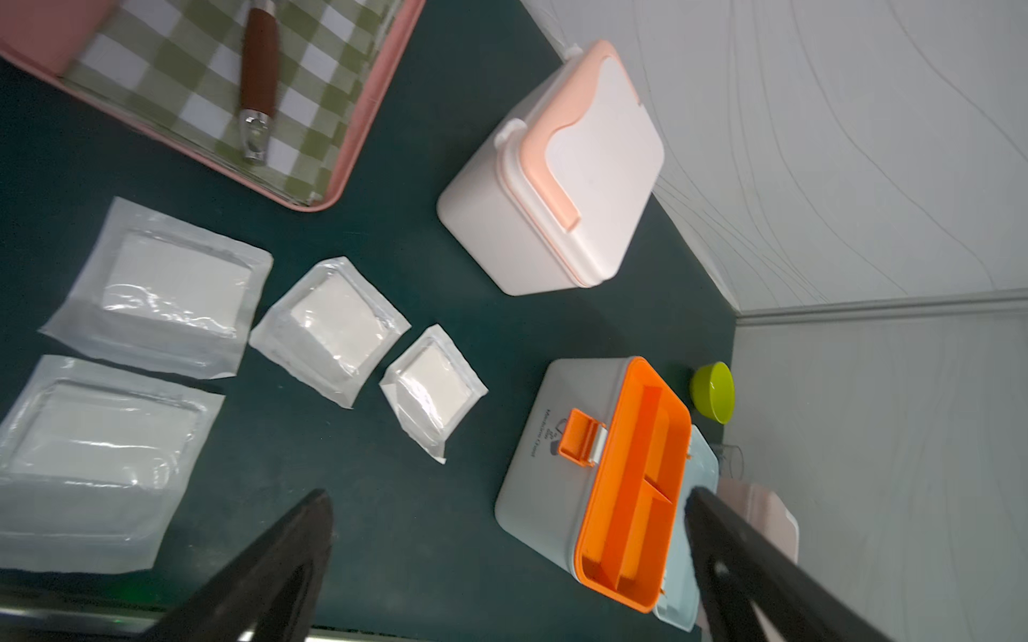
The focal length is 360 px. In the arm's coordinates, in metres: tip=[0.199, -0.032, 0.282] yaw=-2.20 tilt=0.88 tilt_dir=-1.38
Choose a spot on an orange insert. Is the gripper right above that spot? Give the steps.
Orange insert: pixel (622, 544)
Where the gripper would land: (305, 410)
Error right in the image ≈ 0.276 m
Error up in the image ≈ -0.137 m
Image right, in the arm's axes = (cos(yaw), sin(yaw)) = (cos(-2.20), sin(-2.20)) = (-0.589, -0.808)
Image up, in the arm's axes = (-sin(yaw), cos(yaw)) = (0.808, -0.589)
Move = error right × image right + error up × image up = 0.276 × (-0.589, -0.808) + (-0.137) × (0.808, -0.589) = (-0.273, -0.142) m
Target = tip + move = (0.199, -0.032) + (-0.273, -0.142) = (-0.074, -0.174) m
Length of the move = √((-0.273)² + (-0.142)²) = 0.308 m
Lined up (within 0.02 m)? 0.308 ≥ 0.02, so no
